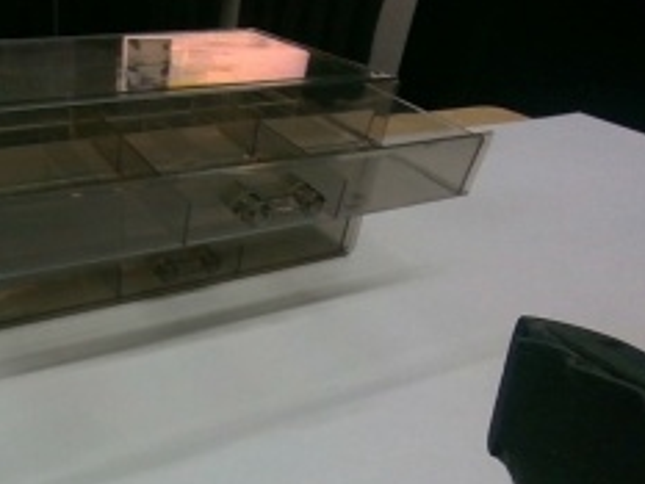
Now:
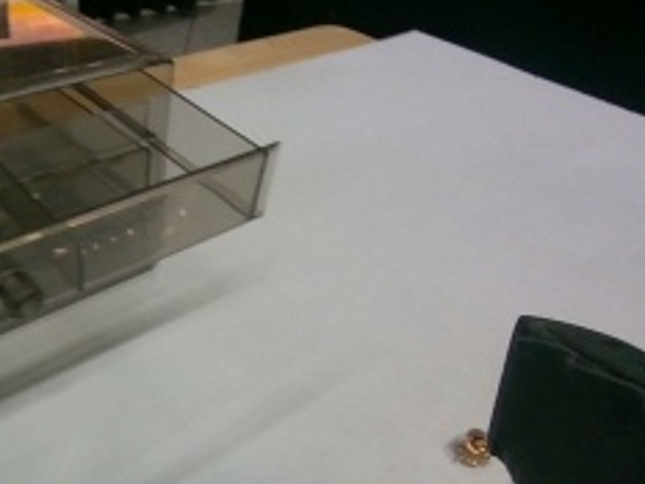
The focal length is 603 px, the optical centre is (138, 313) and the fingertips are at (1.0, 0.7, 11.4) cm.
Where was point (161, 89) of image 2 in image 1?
[384, 98]
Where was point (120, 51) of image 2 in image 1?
[350, 70]
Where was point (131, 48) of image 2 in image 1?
[360, 66]
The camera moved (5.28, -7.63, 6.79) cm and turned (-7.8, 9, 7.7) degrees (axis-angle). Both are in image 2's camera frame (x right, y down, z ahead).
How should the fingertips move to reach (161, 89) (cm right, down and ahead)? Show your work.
In image 1: (384, 98)
Lens distortion: small
Corrected for the turn = (384, 98) rotated by (7.8, -9, -7.7) degrees = (255, -13)
Disparity in y = -13 - 89 = -102 px
Pixels from centre = -13 - 313 = -326 px
Depth = (focal length · move down - pixels from centre · move ahead) / disparity = (603 · (-7.63) - (-326) · 6.79) / (-102) = (-4600.89 - (-2213.54)) / (-102) = -2387.35 / (-102) = 23.4 cm
Right of the camera = (x - centre x) · depth / focal length = (161 - 138) · 23.4 / 603 = 0.9 cm
Down from the camera = (y - centre y) · depth / focal length = (89 - 313) · 23.4 / 603 = -8.7 cm
Offset = (right, down, depth) - fingertips = (0.9, -8.7, 23.4) - (1.0, 0.7, 11.4) = (-0.1, -9.4, 12.0) cm
Between the fingers? no
